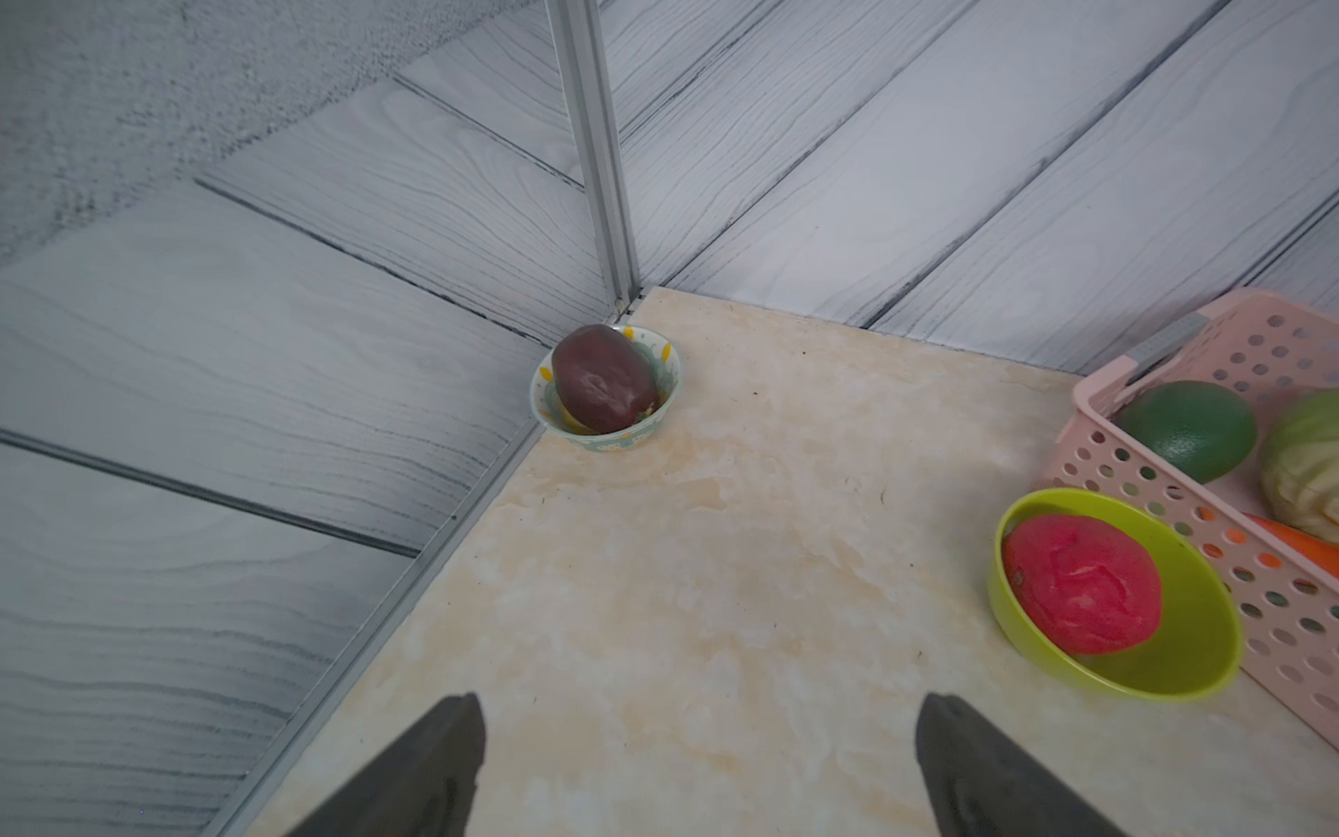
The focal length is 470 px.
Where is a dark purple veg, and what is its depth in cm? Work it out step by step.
Pixel: (602, 373)
Edge pixels: (572, 333), (632, 424)
Span in the image = sqrt((632 - 572)^2 + (424 - 333)^2) = 109 px
Actual span: about 7.8 cm
Distance = focal length * actual span / span in the image = 470 * 7.8 / 109 = 33.6 cm
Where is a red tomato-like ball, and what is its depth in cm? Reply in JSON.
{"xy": [1085, 582], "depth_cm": 23.1}
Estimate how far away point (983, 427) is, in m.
0.376
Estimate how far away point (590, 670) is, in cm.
28.1
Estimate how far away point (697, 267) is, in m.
0.510
